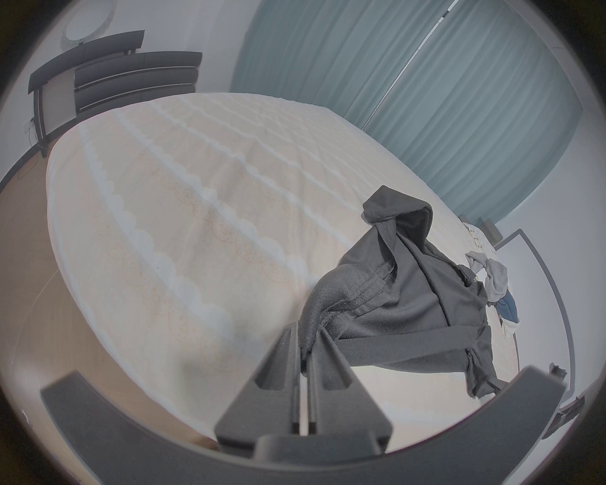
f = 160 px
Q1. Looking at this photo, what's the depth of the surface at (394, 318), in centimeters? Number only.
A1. 14.7

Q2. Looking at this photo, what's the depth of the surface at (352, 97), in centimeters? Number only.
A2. 108.9

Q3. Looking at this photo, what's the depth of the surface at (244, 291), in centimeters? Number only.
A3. 11.6

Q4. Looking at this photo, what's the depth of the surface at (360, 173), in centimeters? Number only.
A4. 36.4

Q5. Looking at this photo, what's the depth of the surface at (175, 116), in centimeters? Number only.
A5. 20.0

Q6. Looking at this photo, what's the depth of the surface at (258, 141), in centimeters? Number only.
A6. 25.0

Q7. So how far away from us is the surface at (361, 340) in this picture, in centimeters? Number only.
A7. 12.2

